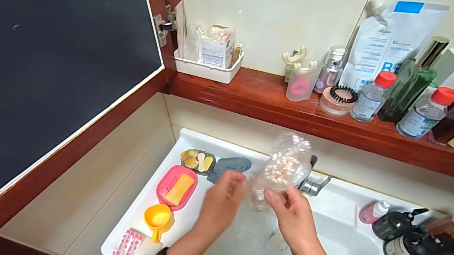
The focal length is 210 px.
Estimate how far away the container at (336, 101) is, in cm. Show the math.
Endpoints: (319, 101), (355, 101)
True size ≈ 7.8 cm
Size in pixels = 355 - 319 = 36 px
Distance from the camera = focal length · true size / size in pixels = 210 · 7.8 / 36 = 45.5 cm
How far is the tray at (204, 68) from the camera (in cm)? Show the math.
Endpoints: (176, 68), (242, 61)
True size ≈ 17.0 cm
Size in pixels = √((242 - 176)² + (68 - 61)²) = 66 px
Distance from the camera = focal length · true size / size in pixels = 210 · 17.0 / 66 = 54.1 cm
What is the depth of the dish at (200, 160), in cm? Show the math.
Endpoints: (180, 155), (213, 166)
True size ≈ 13.9 cm
Size in pixels = √((213 - 180)² + (166 - 155)²) = 35 px
Distance from the camera = focal length · true size / size in pixels = 210 · 13.9 / 35 = 83.4 cm
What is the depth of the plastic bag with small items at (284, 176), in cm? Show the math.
Endpoints: (304, 139), (256, 211)
True size ≈ 15.7 cm
Size in pixels = √((304 - 256)² + (211 - 139)²) = 87 px
Distance from the camera = focal length · true size / size in pixels = 210 · 15.7 / 87 = 37.9 cm
